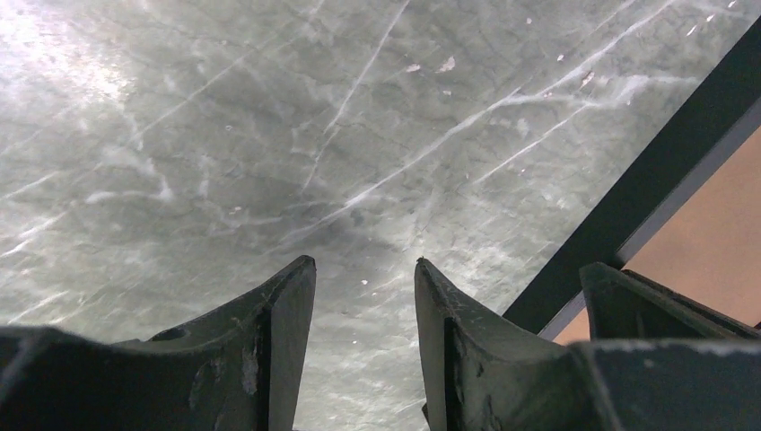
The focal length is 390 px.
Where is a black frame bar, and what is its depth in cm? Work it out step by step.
Position in the image: (714, 121)
Edge pixels: (630, 166), (678, 208)
Size in pixels = √((678 - 630)² + (208 - 166)²) = 64 px
Physical size ≈ 3.1 cm
Distance = focal length · physical size / size in pixels = 390 · 3.1 / 64 = 18.9 cm
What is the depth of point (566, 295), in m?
0.218
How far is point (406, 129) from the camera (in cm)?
14.5
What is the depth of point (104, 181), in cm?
11.9
